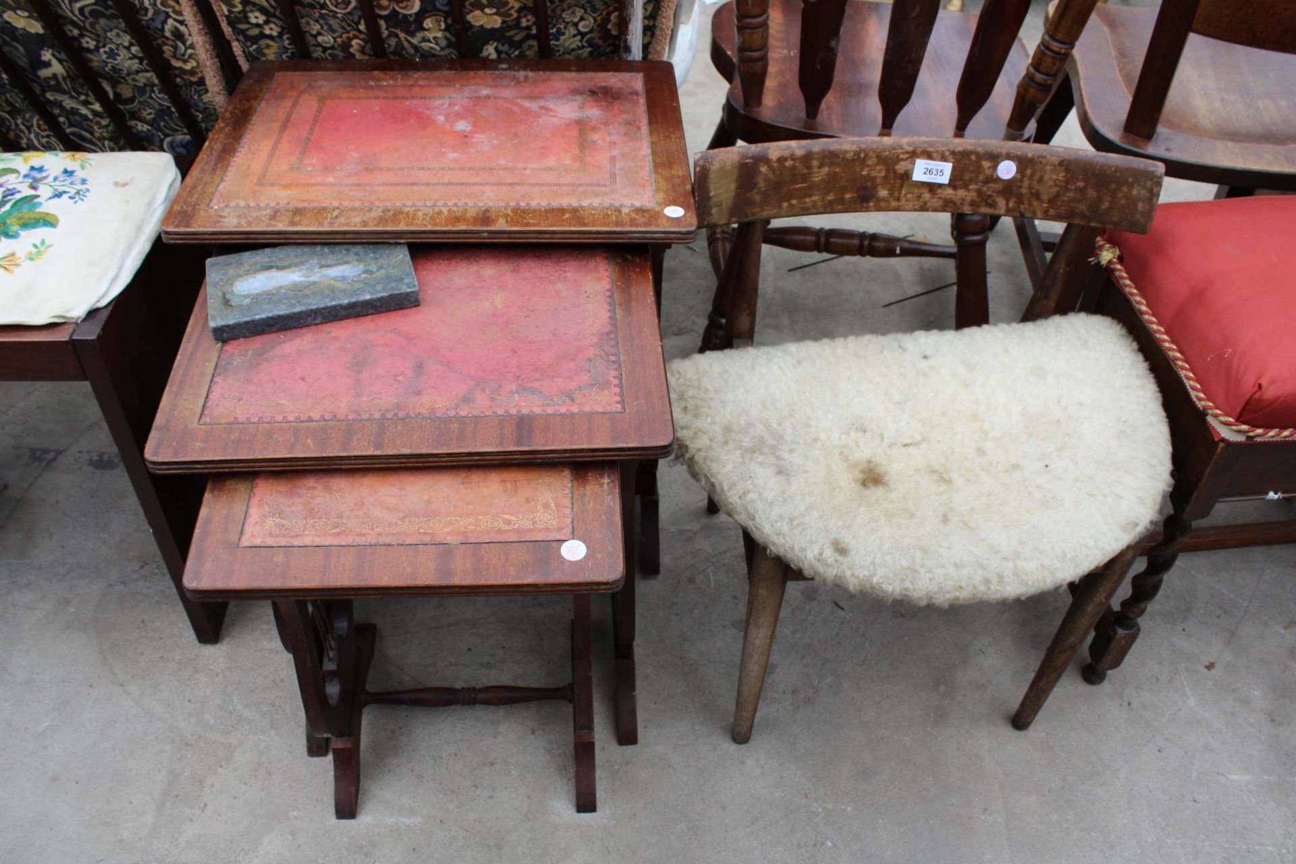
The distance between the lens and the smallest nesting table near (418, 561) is 111 cm.
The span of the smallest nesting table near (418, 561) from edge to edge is 37 cm.
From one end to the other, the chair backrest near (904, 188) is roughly 47 cm.
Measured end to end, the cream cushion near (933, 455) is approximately 48 cm.
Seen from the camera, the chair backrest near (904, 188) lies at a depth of 137 cm.
